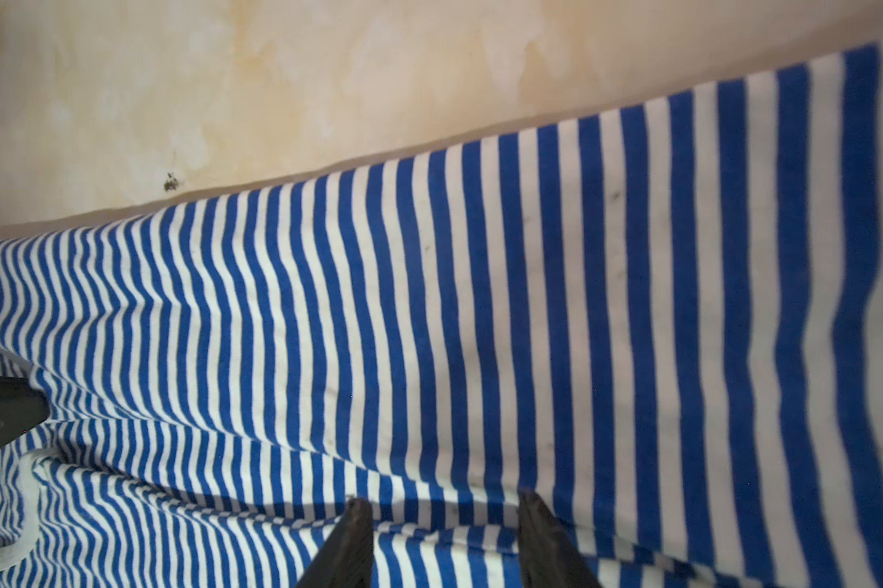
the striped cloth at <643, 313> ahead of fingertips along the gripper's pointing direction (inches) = 0.6
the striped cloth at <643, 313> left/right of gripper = right
